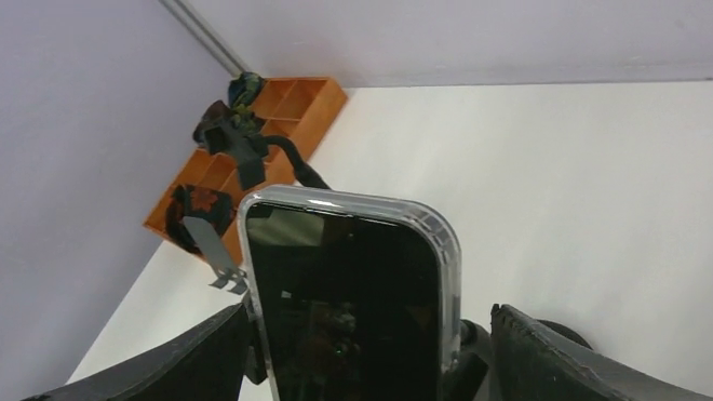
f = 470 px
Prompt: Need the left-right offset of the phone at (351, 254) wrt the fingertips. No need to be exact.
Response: 4 mm to the left

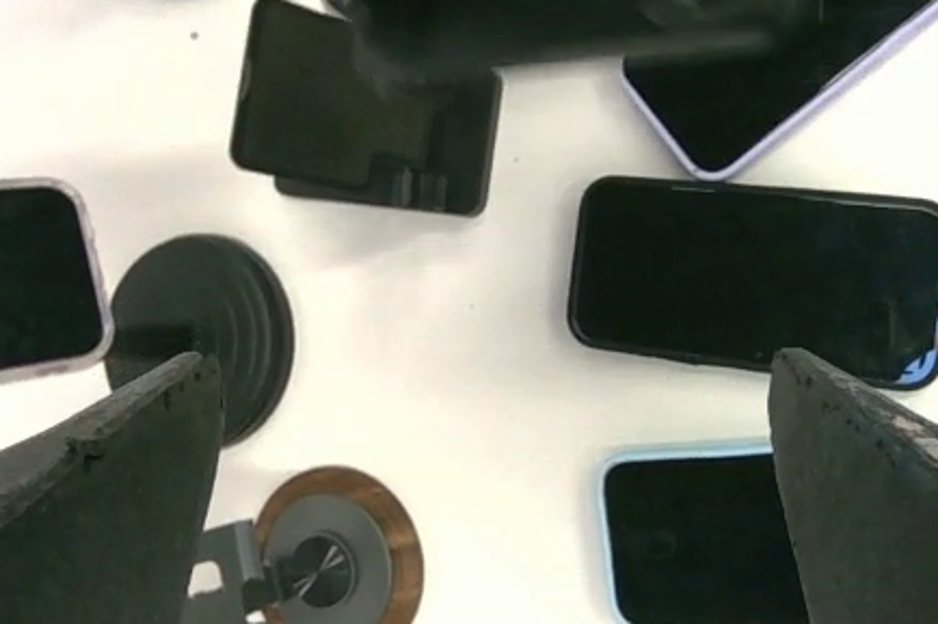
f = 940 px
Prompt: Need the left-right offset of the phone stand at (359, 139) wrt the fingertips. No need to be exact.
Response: 57 mm to the left

